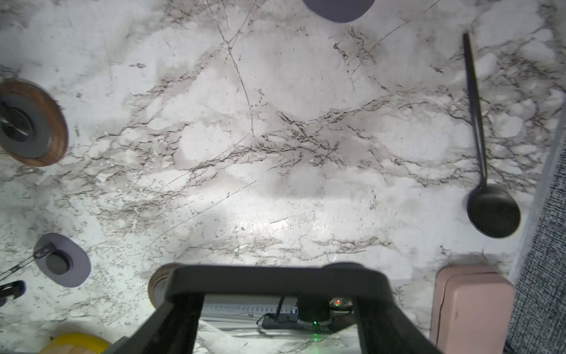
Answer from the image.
(1) Which is more close to camera, the point at x=298, y=144 or the point at x=390, y=293?
Solution: The point at x=390, y=293.
(2) Tell me the distance between the point at x=298, y=144 and the point at x=281, y=270. (in millimetres)
Solution: 175 millimeters.
(3) Looking at this photo, what's the depth of the point at x=76, y=91, in millimetres?
Solution: 228 millimeters.
(4) What's nearer the camera in this picture, the point at x=364, y=101 or the point at x=40, y=291?
Solution: The point at x=364, y=101.
(5) Could you check which is nearer to the camera, the point at x=378, y=106 or the point at x=281, y=270?
Solution: The point at x=281, y=270.
